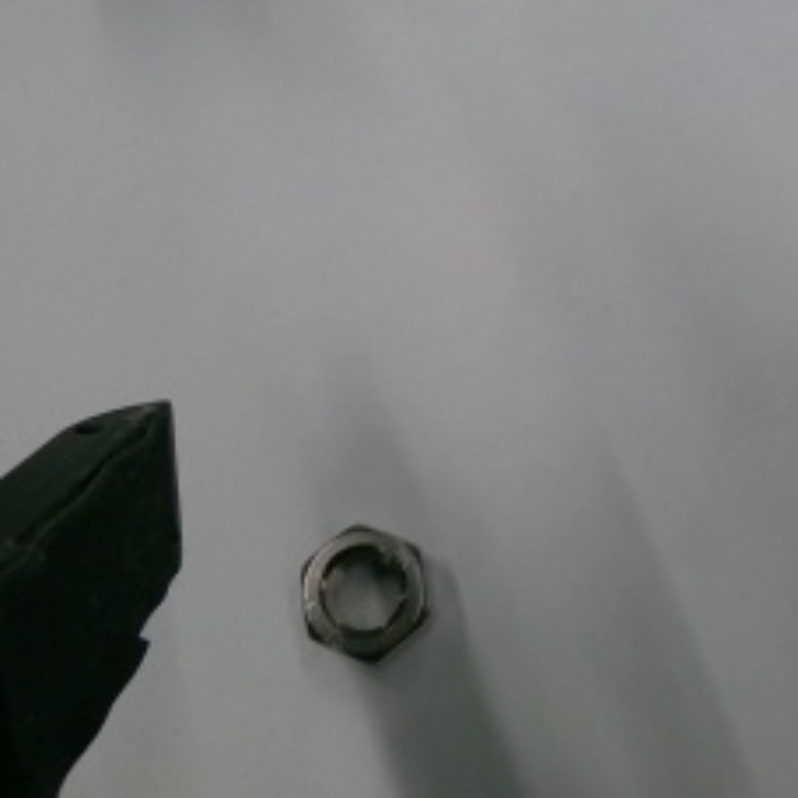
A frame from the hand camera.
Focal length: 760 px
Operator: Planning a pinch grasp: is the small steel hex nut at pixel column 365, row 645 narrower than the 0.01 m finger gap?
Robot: No.
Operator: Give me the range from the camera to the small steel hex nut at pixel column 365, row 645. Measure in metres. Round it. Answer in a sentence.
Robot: Measured from the camera, the small steel hex nut at pixel column 365, row 645 is 0.12 m away.
